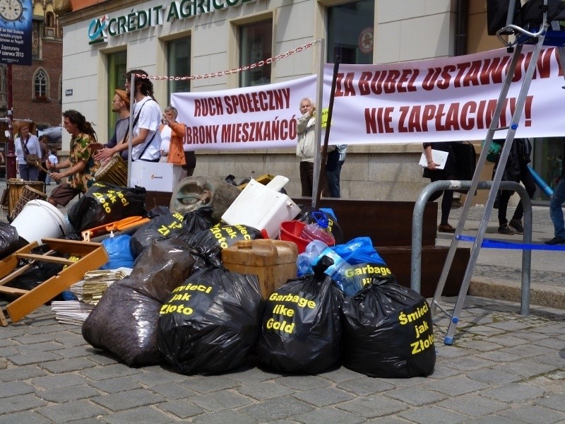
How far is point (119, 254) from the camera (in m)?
5.941
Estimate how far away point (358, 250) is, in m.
5.016
